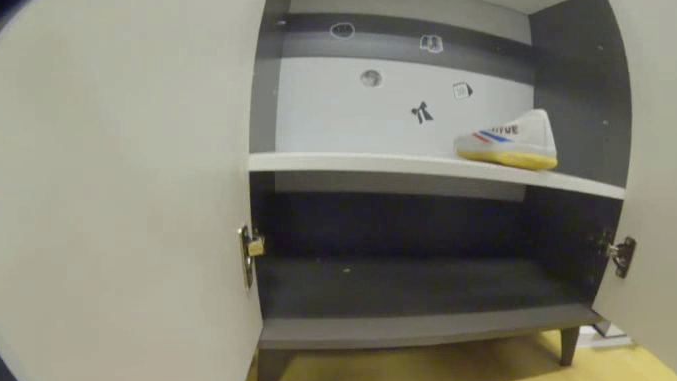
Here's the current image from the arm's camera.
Measured from the camera, the spot at 308,131 is 0.561 meters away.
Measured from the camera, the spot at 631,204 is 0.294 meters away.
When the spot at 578,73 and the spot at 616,369 are compared by camera distance, the farther is the spot at 578,73.
Relative to the camera, the spot at 471,307 sits at a depth of 0.339 meters.
The spot at 253,318 appears at a camera distance of 0.279 meters.
